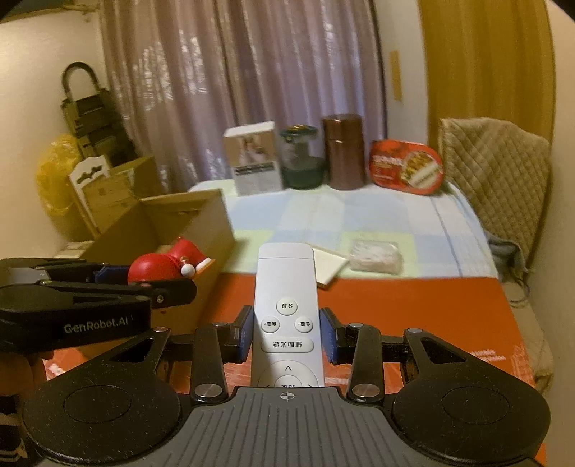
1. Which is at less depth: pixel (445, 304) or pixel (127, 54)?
pixel (445, 304)
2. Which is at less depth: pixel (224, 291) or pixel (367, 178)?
pixel (224, 291)
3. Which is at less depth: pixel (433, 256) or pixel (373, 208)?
pixel (433, 256)
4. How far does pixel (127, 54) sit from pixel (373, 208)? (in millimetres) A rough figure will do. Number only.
2007
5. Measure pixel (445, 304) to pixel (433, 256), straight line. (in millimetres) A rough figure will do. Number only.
118
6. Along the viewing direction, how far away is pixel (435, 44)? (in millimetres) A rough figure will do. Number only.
484
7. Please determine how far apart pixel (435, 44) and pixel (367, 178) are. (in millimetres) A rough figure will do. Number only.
462
